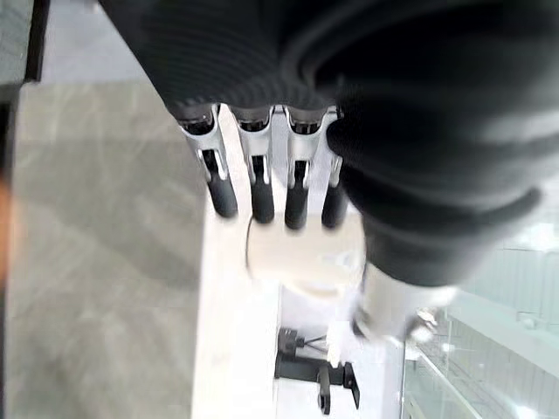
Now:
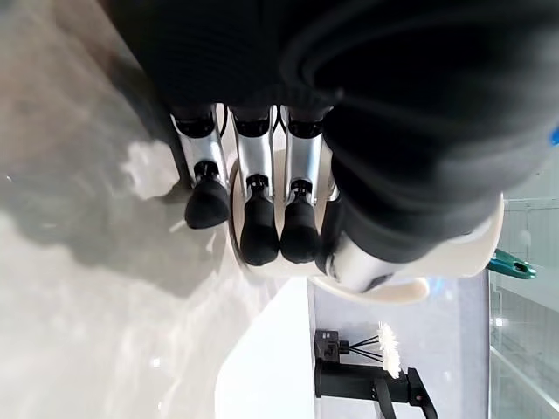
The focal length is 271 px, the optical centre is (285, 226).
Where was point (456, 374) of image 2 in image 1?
[383, 371]
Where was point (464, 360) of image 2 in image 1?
[390, 359]
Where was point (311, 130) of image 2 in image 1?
on the gripper
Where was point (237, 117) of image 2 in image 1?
on the gripper
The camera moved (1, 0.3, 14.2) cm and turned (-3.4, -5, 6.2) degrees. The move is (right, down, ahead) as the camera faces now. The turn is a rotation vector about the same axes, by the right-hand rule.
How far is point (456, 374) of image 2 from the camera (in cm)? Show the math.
In image 1: (383, 371)
Lens distortion: small
With the camera's turn undone = (383, 371) rotated by (3.4, 5, -6.2) degrees = (422, 343)
Disparity in x = 422 - 456 = -34 px
Pixels from centre = 422 - 285 = 137 px
Depth = (focal length * move right - pixels from centre * move ahead) / disparity = (271 * 1 - 137 * 14.2) / (-34) = (271 - 1945.4) / (-34) = -1674.4 / (-34) = 49.2 cm
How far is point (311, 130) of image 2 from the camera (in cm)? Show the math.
In image 1: it moves with the camera, so can't triangulate
Estimated depth: about 11.5 cm
